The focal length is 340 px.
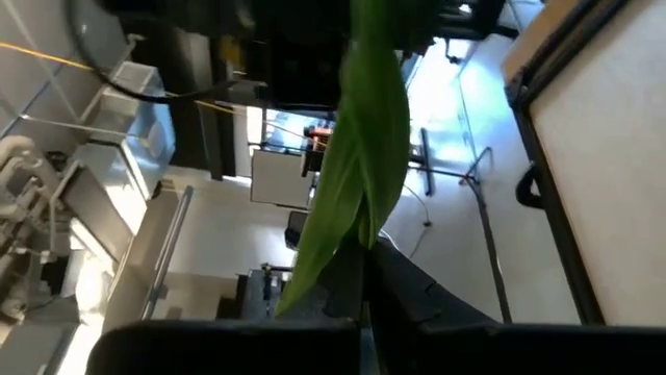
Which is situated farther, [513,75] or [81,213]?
[81,213]

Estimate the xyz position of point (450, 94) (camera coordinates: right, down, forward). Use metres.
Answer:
(0.936, -0.793, 2.765)

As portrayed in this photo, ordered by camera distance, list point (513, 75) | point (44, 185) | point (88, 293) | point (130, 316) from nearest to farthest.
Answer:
point (513, 75) < point (44, 185) < point (88, 293) < point (130, 316)

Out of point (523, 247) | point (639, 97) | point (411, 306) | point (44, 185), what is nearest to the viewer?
point (411, 306)

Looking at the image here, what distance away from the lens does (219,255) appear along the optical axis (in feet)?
14.327

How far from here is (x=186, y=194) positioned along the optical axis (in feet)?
15.224

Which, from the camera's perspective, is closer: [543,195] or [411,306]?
[411,306]

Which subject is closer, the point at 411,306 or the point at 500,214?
the point at 411,306

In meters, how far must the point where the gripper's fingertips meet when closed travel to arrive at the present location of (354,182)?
0.025

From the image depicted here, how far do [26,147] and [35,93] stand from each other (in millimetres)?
562

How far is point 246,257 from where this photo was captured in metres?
4.397

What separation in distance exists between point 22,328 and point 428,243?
3360mm

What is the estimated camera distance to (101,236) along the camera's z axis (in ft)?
11.004

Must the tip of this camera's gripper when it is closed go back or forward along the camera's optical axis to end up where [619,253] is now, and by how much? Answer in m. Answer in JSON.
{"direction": "forward", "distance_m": 0.334}

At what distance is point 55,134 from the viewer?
300.6 centimetres

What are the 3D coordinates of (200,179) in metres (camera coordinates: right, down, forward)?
(-1.918, -0.157, 4.753)

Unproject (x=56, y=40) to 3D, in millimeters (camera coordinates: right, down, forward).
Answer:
(-2358, -1270, 2819)

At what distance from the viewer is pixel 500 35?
217.4 cm

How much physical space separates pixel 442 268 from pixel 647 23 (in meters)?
2.249

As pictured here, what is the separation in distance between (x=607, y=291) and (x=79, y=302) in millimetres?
4033

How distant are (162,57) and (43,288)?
2.354 metres

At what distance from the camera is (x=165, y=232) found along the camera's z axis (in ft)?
14.238

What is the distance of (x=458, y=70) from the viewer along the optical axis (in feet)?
8.779

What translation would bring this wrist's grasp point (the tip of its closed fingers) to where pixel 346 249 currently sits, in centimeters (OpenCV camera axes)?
(-0.7, -0.3, -2.0)

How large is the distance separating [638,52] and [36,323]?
13.022 ft

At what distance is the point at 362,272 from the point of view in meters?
0.076

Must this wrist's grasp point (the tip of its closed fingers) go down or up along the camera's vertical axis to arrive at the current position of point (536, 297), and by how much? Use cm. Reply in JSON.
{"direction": "down", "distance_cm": 50.0}
